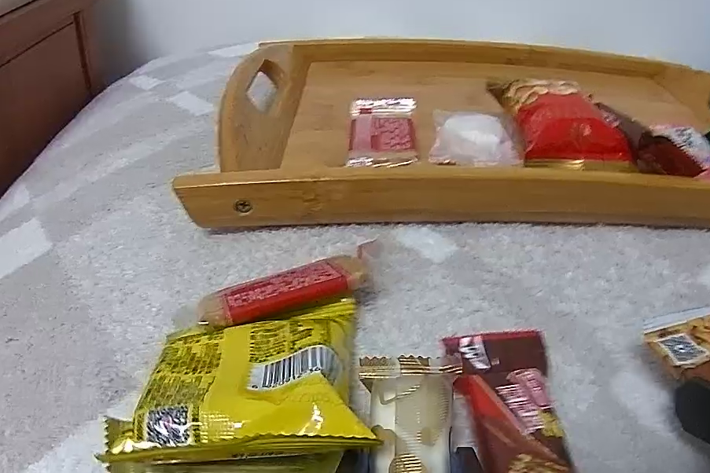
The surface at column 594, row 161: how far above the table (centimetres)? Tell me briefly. Its height is 2.3 cm.
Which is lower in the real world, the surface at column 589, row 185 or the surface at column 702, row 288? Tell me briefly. The surface at column 702, row 288 is lower.
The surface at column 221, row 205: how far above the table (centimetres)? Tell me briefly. It's 2.2 cm up.
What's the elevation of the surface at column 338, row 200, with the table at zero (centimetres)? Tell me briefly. Its height is 2.1 cm.
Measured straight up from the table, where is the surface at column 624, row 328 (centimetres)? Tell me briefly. Its height is 0.0 cm.
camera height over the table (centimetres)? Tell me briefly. It's 15.8 cm up.
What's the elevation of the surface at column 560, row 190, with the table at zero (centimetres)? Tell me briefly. Its height is 2.2 cm.
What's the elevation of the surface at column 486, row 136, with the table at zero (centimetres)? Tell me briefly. It's 2.8 cm up.
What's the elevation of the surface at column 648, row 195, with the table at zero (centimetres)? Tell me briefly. Its height is 1.9 cm.
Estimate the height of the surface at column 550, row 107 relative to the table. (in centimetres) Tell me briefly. It's 4.1 cm up.
